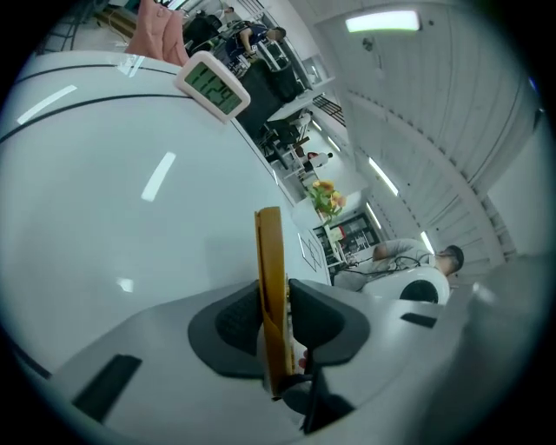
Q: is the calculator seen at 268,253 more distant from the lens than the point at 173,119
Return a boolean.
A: False
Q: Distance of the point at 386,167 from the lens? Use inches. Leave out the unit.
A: 112.6
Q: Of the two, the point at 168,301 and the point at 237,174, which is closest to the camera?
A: point at 168,301
